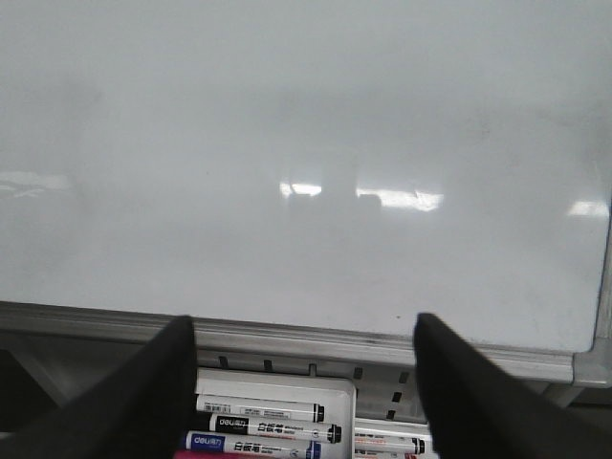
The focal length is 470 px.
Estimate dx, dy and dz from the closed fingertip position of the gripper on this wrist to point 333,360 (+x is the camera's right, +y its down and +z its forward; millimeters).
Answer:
(14, 57, 179)

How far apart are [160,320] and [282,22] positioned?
197mm

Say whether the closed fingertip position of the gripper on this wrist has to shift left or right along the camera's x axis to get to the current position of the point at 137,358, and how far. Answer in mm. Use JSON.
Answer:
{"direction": "left", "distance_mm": 33}

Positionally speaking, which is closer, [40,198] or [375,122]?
[375,122]

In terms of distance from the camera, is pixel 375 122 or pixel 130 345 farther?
pixel 130 345

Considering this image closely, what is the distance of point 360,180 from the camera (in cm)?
27.9

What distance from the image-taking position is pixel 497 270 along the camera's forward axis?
28.3 cm

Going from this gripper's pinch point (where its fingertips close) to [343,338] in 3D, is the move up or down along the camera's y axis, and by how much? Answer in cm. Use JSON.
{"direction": "down", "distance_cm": 4.3}

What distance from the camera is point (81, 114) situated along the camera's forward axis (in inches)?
11.18

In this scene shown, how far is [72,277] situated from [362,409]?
30.1cm

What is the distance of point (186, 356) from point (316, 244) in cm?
18.4

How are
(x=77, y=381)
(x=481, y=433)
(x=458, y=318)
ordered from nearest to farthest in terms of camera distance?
(x=481, y=433)
(x=458, y=318)
(x=77, y=381)

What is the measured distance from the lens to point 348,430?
406 mm

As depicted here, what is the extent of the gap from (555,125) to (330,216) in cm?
13.7

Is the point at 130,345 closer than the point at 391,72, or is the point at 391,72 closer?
the point at 391,72

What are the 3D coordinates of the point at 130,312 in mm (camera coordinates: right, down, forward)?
(-115, 59, 301)

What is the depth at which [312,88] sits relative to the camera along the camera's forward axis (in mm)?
272

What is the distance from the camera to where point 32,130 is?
0.946 feet

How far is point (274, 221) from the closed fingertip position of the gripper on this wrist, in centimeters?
17.3

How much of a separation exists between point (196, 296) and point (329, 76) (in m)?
0.158

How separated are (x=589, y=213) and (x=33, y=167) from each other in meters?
0.334

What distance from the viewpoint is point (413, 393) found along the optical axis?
43.2 centimetres

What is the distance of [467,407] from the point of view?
0.086 metres

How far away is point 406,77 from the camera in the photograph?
268mm

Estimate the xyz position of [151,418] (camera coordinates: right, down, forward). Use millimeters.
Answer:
(-29, 36, 87)

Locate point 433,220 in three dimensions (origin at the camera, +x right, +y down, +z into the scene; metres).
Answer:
(0.074, 0.000, 0.280)

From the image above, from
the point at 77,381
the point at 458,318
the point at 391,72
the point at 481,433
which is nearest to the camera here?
the point at 481,433
